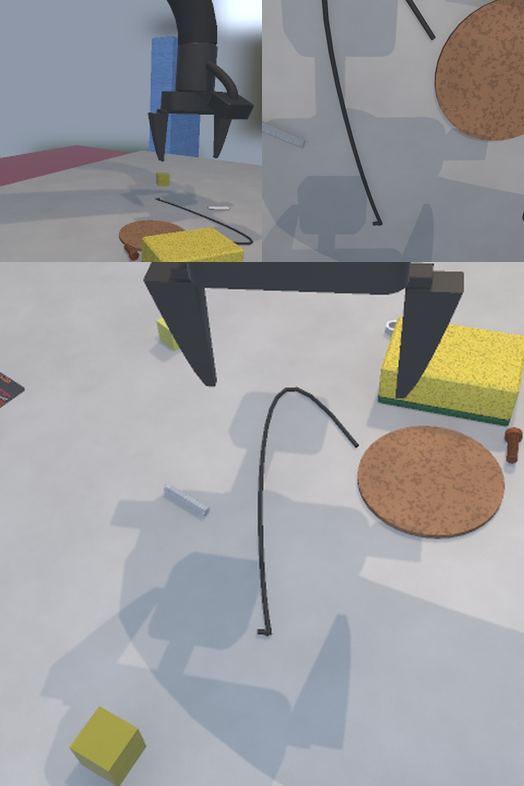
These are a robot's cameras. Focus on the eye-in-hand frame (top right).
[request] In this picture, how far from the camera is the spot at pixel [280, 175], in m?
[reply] Somewhere near 0.216 m.
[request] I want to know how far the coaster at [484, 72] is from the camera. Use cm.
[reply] 18.1 cm.
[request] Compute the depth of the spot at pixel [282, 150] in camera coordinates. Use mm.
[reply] Depth: 206 mm.
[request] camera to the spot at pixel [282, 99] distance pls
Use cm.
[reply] Roughly 18.8 cm.
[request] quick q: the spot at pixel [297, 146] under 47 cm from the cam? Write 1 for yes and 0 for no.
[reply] 1
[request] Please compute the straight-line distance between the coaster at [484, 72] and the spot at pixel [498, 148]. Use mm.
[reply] Just about 69 mm.
